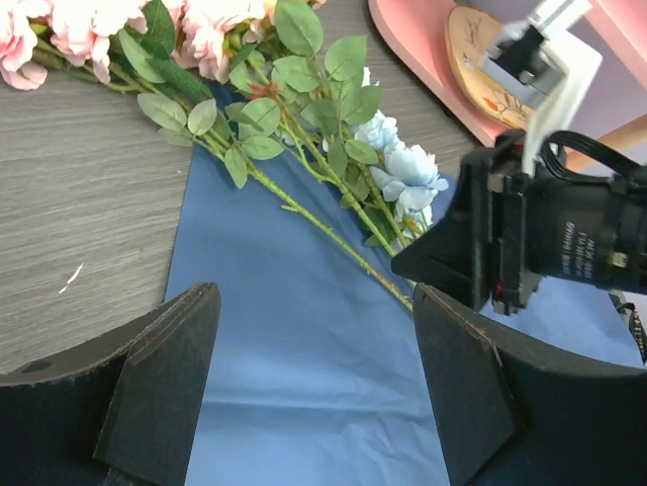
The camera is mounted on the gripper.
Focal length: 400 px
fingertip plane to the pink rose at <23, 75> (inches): 7.5
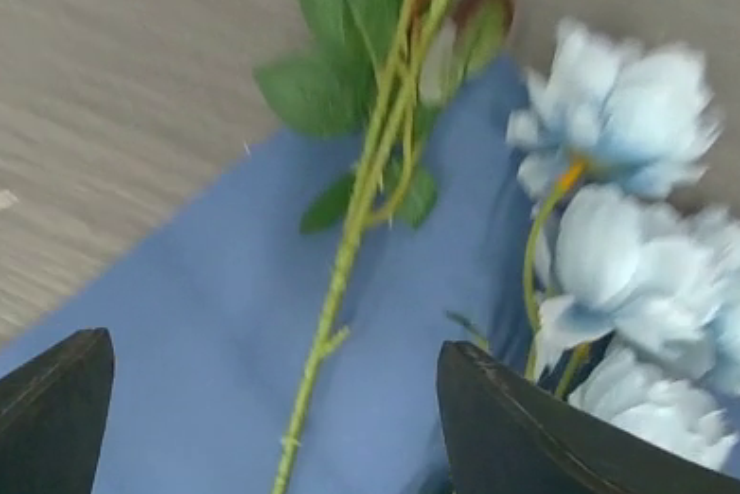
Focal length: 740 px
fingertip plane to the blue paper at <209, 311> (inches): 3.8
